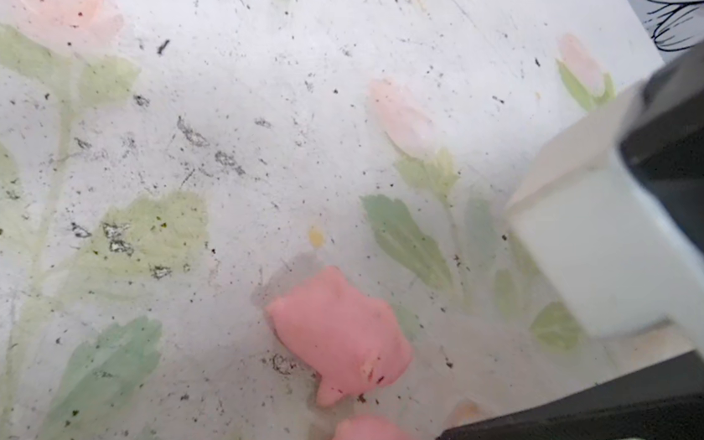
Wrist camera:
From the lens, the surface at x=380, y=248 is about 0.243 meters away.
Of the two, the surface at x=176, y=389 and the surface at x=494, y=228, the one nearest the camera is the surface at x=176, y=389.
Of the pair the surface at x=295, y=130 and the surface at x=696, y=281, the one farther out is the surface at x=295, y=130.
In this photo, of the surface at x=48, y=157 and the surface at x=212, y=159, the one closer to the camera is the surface at x=48, y=157.
